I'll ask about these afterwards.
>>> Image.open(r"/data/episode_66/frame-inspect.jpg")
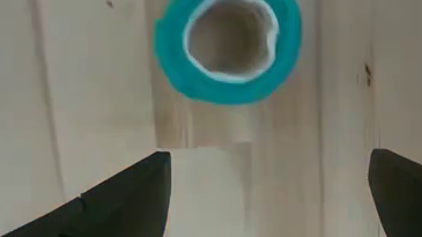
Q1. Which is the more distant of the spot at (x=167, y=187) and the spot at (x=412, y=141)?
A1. the spot at (x=412, y=141)

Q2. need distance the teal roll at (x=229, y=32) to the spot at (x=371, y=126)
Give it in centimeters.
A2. 8.3 centimetres

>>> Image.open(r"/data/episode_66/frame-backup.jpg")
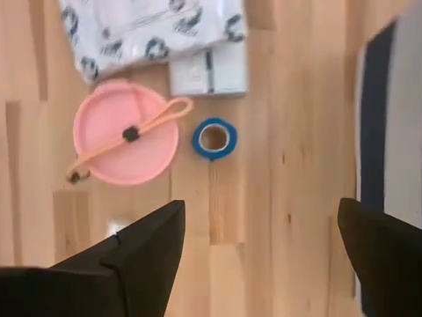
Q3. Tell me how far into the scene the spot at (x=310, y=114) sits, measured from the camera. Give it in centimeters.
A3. 35.2 centimetres

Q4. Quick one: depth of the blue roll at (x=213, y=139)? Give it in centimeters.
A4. 31.4 centimetres

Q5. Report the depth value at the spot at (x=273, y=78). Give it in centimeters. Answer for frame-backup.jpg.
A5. 34.7 centimetres

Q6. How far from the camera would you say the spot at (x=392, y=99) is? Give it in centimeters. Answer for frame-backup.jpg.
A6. 27.0 centimetres

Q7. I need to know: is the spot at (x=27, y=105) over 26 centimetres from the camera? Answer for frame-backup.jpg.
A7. yes

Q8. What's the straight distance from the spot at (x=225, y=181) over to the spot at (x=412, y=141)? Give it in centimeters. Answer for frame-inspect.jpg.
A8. 9.5 centimetres

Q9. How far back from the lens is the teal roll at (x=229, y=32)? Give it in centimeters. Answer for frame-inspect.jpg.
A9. 16.5 centimetres

